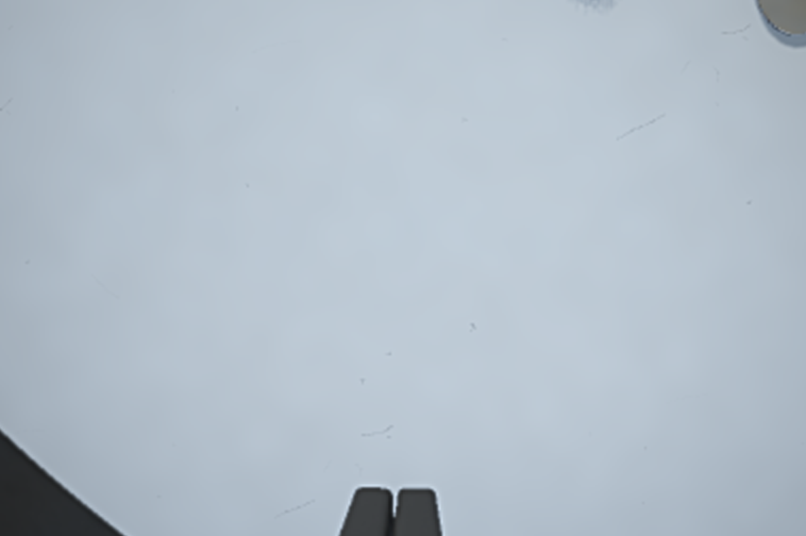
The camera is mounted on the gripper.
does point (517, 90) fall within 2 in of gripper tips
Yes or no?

No.

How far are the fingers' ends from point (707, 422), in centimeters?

Approximately 11.4 cm.

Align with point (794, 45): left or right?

Right.

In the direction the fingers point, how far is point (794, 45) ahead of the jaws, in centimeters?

Approximately 6.2 cm.

